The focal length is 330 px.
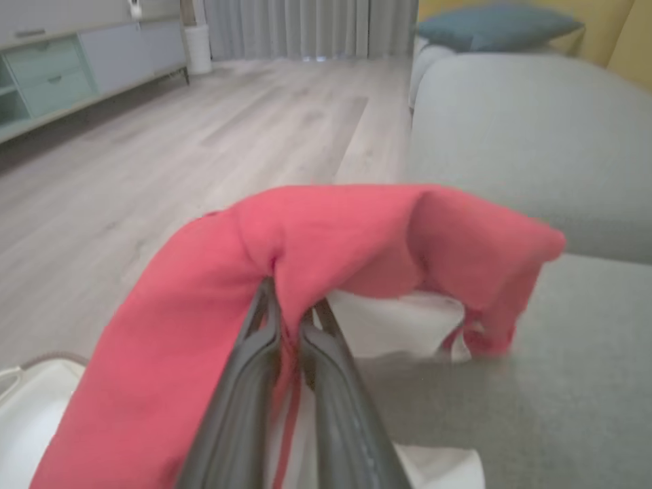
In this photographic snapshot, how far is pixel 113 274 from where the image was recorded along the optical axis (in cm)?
84.7

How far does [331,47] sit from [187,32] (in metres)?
1.345

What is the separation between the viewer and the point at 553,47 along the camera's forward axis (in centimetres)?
150.4

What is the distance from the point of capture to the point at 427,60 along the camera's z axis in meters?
1.448

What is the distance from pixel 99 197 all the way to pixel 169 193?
277 millimetres

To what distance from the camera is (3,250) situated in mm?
925

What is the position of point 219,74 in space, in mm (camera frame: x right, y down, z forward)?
(-938, -1508, 2888)

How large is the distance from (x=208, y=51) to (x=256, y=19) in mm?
712

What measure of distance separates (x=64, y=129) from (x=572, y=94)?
2.391m

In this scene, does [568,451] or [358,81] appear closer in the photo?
[568,451]

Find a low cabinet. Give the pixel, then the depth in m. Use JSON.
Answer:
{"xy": [4, 89], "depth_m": 1.326}

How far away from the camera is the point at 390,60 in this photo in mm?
3095

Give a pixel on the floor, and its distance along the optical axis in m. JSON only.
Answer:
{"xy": [58, 224], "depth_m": 1.041}

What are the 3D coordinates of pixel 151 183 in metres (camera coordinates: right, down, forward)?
(-0.700, -0.249, 1.269)

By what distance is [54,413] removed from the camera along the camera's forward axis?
1.527 feet

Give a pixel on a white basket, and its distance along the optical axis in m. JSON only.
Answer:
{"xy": [0, 422], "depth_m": 0.432}

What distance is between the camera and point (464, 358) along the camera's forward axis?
235 mm

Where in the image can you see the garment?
[329, 238]

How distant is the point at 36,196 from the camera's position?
119.4 centimetres

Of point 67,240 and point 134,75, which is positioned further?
point 134,75
